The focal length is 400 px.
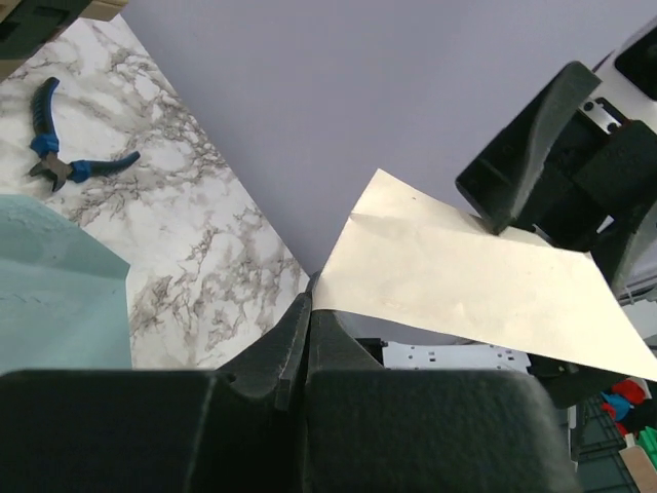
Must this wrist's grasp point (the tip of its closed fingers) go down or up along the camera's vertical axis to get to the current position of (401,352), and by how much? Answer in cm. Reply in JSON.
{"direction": "down", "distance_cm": 11.8}

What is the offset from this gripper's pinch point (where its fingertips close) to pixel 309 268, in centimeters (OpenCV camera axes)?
(-4.1, 1.7, 70.2)

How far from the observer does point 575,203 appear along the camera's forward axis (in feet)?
0.891

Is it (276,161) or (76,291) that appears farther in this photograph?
(276,161)

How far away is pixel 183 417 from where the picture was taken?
0.031m

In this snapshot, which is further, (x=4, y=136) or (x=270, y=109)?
(x=270, y=109)

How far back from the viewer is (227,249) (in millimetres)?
618

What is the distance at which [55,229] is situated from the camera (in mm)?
357

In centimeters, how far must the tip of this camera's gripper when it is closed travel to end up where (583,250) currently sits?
20.9

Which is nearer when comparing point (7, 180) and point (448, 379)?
point (448, 379)

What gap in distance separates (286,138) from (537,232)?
0.536m

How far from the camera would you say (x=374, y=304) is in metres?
0.144

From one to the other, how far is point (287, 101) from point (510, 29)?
0.367 m

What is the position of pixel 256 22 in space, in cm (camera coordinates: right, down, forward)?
(-12.3, -37.2, 64.7)

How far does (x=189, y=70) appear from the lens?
693 mm

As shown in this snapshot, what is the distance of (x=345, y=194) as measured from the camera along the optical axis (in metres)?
0.763

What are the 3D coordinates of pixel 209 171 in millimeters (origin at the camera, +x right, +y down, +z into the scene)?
(-203, -134, 668)

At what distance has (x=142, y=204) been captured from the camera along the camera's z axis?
0.500 m

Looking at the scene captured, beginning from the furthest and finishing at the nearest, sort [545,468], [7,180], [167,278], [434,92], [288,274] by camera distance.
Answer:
[288,274] > [434,92] > [167,278] > [7,180] > [545,468]

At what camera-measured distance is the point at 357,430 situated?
0.030 metres

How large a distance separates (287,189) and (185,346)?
39.4 cm

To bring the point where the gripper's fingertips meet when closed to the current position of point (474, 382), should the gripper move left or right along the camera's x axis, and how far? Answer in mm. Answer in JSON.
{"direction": "right", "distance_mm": 18}

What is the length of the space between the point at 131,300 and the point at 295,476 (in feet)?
1.345

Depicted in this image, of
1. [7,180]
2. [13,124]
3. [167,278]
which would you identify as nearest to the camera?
[7,180]

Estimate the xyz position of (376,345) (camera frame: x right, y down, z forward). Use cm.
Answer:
(6.1, 12.9, 55.1)

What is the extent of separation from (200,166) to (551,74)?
1.879 ft

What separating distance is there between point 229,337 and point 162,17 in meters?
0.538
